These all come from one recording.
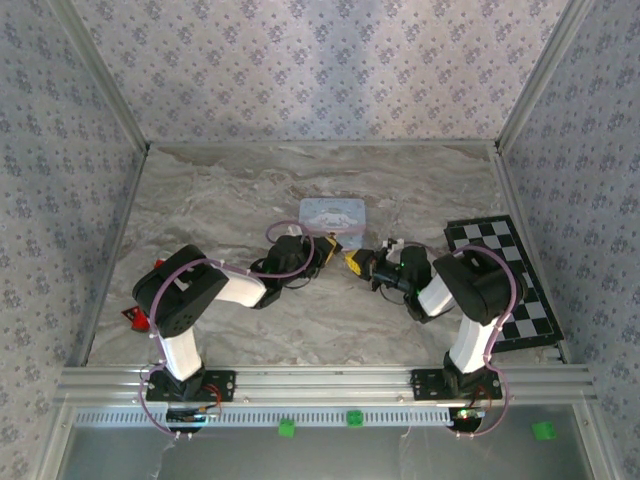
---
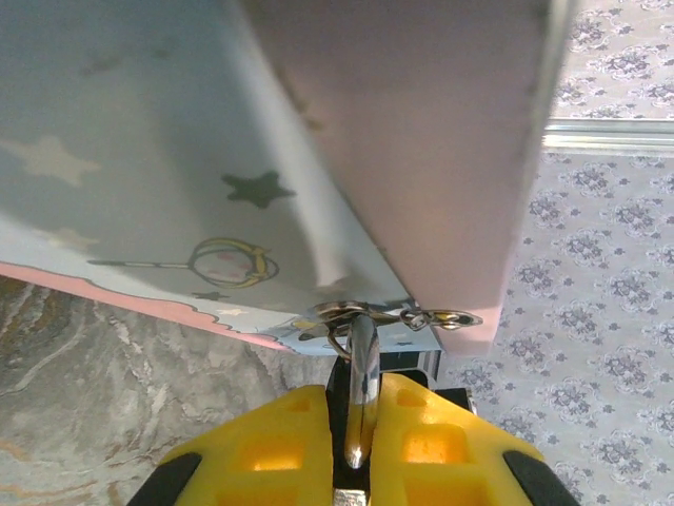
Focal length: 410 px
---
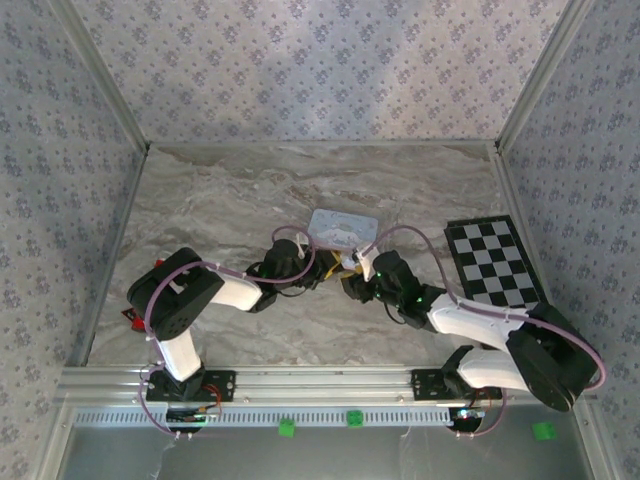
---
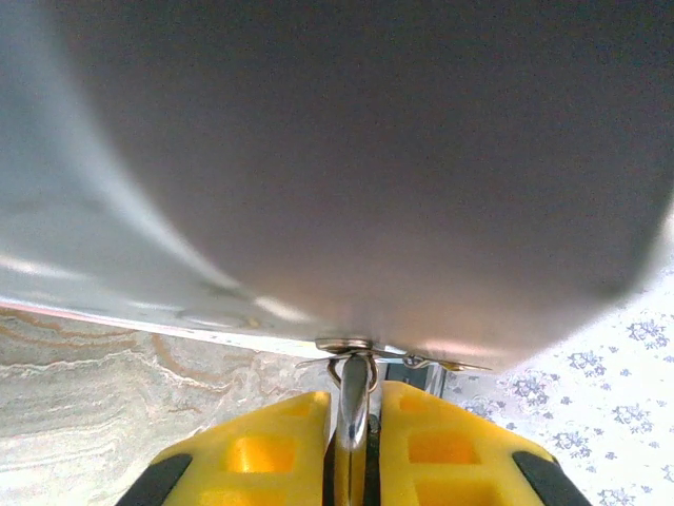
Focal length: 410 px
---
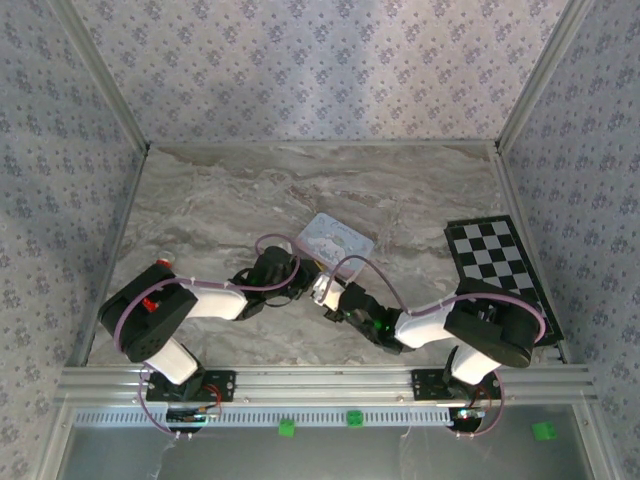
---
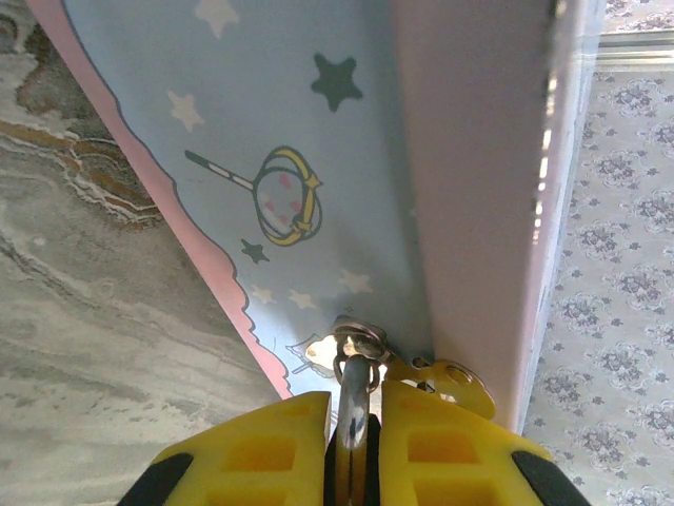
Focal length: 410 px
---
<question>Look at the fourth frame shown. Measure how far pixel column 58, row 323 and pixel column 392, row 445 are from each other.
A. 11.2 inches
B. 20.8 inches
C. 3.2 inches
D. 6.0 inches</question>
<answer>C</answer>
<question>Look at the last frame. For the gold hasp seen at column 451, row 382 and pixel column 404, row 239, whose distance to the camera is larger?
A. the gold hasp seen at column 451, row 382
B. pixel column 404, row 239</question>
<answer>A</answer>
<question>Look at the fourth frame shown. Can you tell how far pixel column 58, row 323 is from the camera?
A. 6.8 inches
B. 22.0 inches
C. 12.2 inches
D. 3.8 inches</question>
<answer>D</answer>
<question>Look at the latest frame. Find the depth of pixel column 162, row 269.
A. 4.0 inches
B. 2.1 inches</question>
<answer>A</answer>
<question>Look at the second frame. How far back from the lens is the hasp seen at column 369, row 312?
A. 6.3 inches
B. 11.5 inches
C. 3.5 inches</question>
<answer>C</answer>
